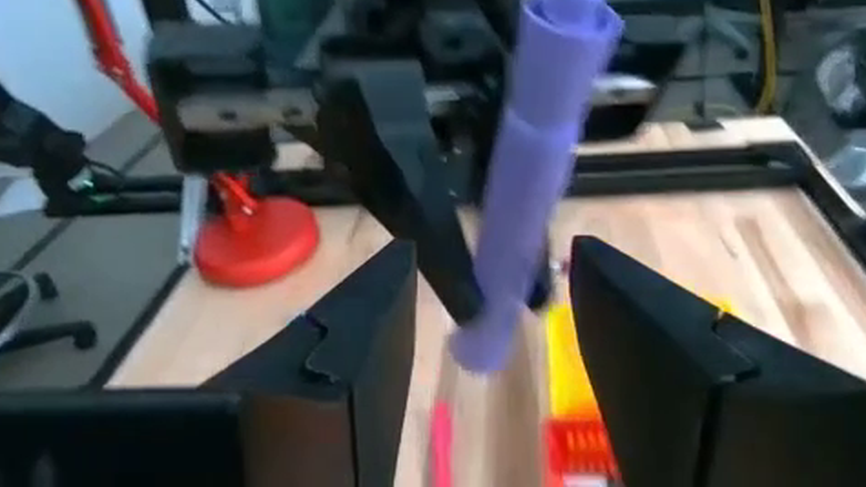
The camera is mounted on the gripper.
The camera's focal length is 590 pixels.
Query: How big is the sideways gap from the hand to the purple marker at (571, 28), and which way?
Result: Right by 0.014m.
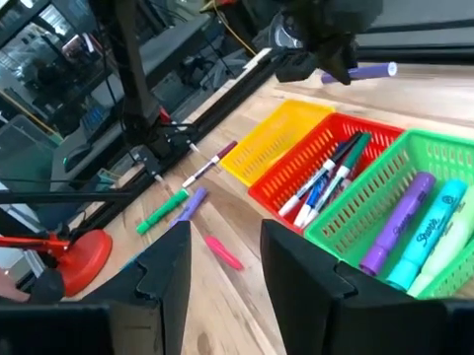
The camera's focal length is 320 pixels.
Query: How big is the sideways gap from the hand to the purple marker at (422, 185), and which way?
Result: Right by 0.205m.
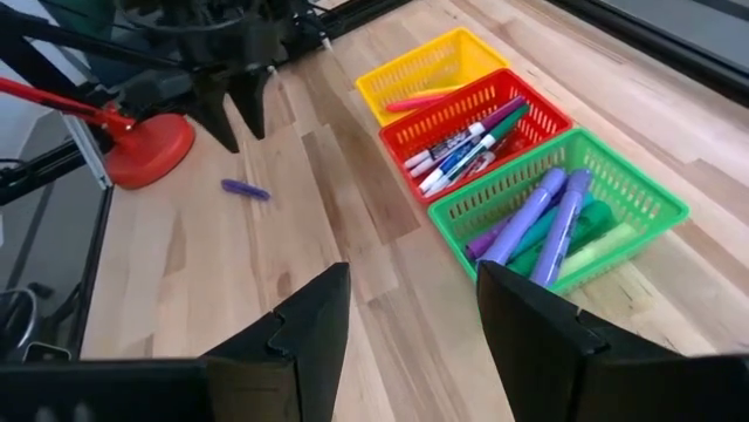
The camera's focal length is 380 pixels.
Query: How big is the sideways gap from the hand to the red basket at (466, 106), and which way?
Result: Right by 0.081m.
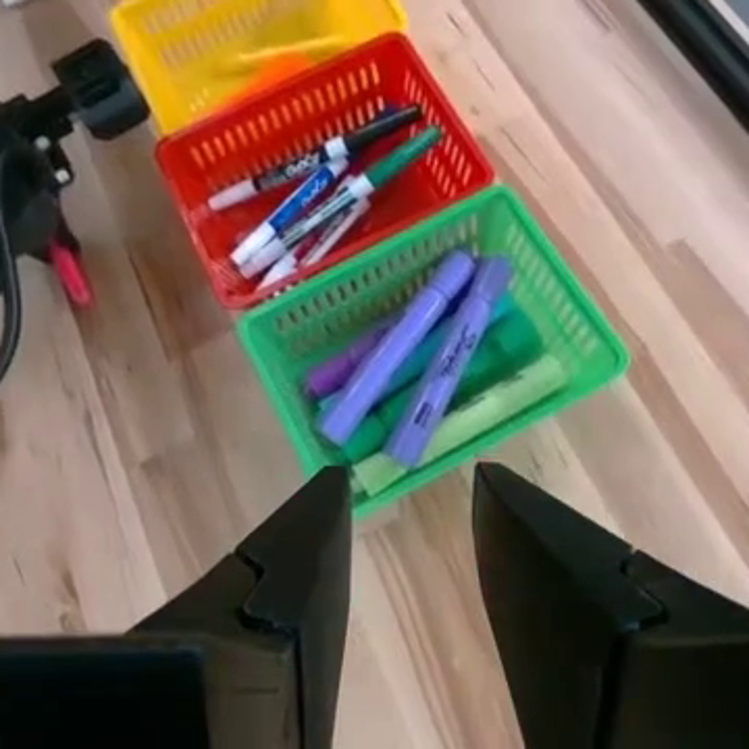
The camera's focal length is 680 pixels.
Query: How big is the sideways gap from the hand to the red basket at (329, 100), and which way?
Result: Left by 0.025m.
